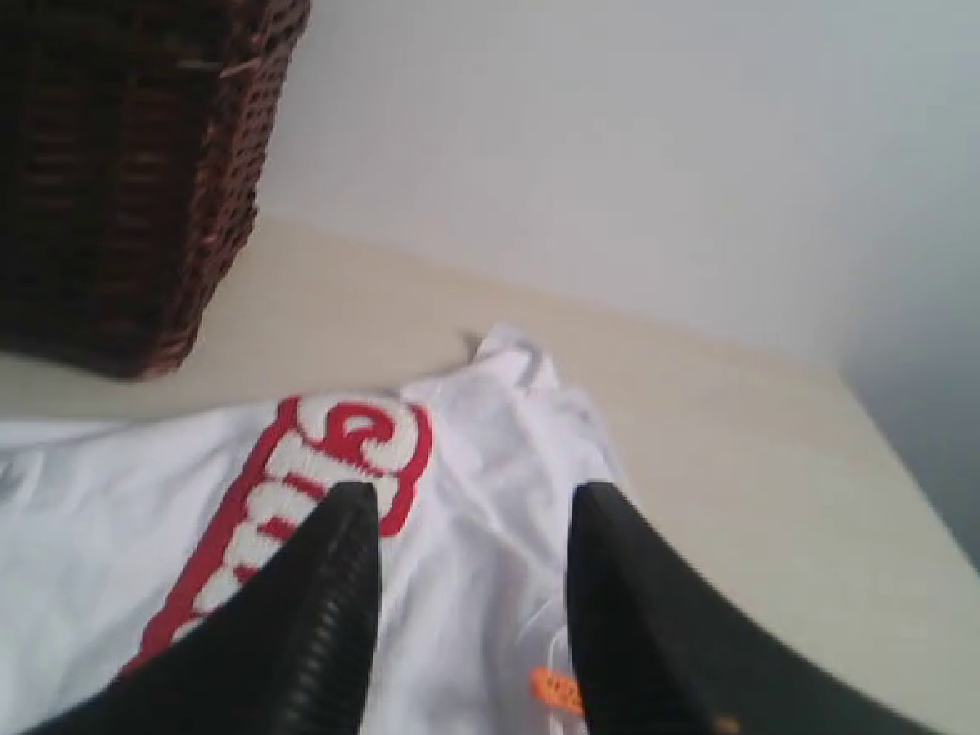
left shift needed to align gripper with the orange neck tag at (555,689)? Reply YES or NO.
NO

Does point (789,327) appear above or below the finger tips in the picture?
Point (789,327) appears above the finger tips in the picture.

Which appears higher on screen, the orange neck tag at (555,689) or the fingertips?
The fingertips are higher in the picture.

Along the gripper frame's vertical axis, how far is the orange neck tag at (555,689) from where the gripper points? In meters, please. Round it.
In the end effector's frame, the vertical correction needed to align with the orange neck tag at (555,689) is 0.21 m down.

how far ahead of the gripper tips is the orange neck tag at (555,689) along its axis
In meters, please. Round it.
The orange neck tag at (555,689) is 0.18 m ahead.

